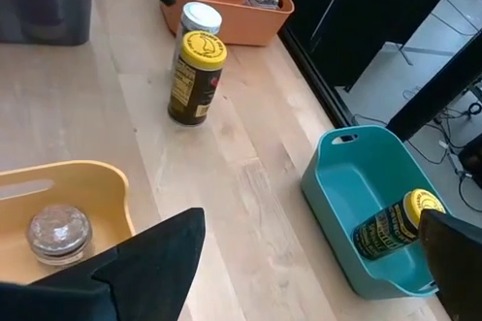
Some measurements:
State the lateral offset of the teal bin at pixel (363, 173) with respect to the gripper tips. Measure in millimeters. 108 mm right, approximately.
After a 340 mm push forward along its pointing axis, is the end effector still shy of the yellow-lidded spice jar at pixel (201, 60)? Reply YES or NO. NO
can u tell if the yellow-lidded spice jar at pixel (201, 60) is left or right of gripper Easy: left.
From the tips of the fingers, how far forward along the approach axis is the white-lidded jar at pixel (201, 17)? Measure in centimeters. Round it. 29 cm forward.
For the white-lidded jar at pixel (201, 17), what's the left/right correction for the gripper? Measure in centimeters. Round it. That's 10 cm left.
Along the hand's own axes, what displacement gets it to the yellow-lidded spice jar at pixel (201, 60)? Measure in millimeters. Shift 94 mm left, 44 mm up and 241 mm forward.
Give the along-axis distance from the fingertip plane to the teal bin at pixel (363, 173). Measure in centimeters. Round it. Roughly 34 cm.
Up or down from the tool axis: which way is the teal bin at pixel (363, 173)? For pointing at the teal bin at pixel (363, 173), the required vertical shift in the gripper frame is down.
